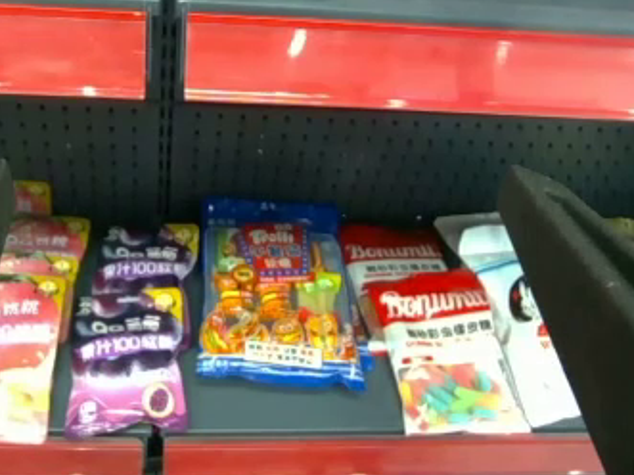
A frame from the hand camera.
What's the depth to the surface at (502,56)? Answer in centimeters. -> Looks like 30.7 centimeters.
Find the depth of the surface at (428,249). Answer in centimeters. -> It's about 76.2 centimeters away.
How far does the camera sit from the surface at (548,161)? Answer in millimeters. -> About 804 millimeters from the camera.
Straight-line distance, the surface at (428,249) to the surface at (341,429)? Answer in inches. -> I get 10.0 inches.
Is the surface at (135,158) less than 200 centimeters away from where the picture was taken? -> yes
